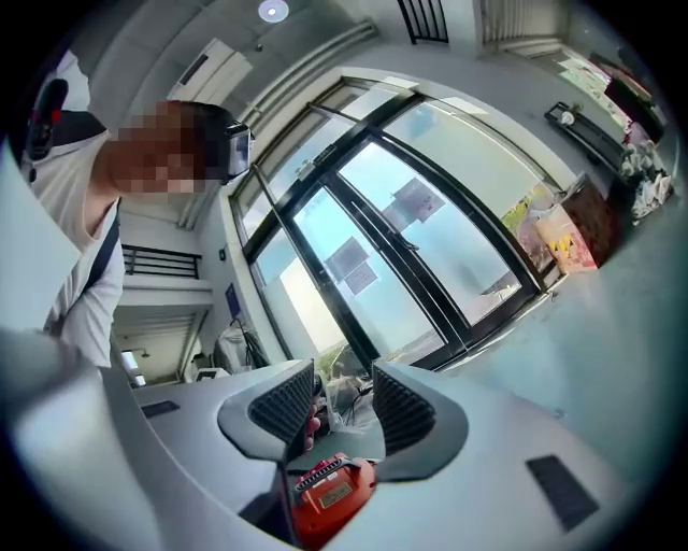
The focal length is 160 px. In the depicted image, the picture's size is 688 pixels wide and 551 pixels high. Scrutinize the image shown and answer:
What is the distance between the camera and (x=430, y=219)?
4.461ft

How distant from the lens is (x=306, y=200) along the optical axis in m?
2.034

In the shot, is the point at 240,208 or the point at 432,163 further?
the point at 240,208

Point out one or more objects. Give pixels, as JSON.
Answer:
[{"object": "vacuum cleaner", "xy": [328, 490]}]

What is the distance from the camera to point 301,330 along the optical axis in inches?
73.98

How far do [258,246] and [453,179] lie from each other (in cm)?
264.9

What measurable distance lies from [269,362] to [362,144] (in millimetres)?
2873

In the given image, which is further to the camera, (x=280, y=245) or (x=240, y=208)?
(x=240, y=208)

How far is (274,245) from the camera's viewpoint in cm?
224.5

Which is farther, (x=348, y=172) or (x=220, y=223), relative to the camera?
(x=220, y=223)

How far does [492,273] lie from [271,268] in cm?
255.1

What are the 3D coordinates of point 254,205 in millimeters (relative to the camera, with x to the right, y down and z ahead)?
(-1684, -1331, 2629)

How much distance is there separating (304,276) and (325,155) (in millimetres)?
1644

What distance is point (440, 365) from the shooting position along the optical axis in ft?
3.914

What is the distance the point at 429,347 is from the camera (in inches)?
50.19

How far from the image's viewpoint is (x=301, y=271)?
6.465 ft

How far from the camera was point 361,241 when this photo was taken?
64.44 inches

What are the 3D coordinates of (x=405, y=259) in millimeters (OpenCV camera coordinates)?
(533, -158, 1411)
